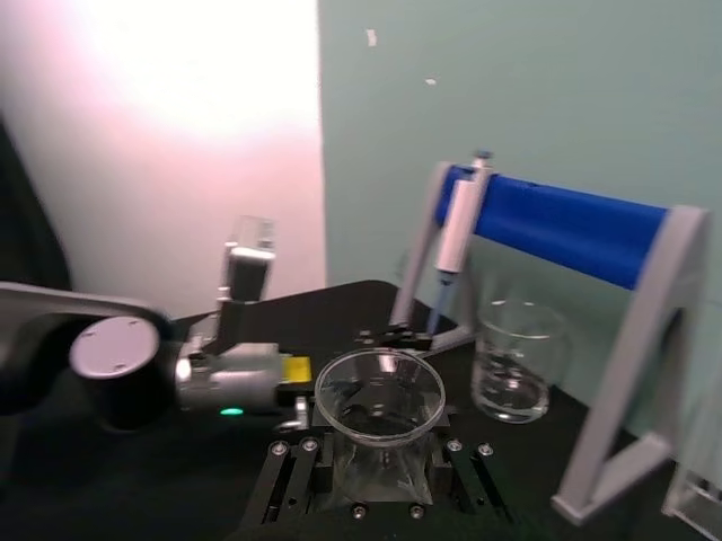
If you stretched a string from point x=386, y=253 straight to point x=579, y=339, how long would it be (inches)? 16.9 in
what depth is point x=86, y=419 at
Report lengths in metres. 0.504 m
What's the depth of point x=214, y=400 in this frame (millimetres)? 344 mm
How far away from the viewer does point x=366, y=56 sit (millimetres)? 822 mm
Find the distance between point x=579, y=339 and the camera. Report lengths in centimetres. 53.5 cm
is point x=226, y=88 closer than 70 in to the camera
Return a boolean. true
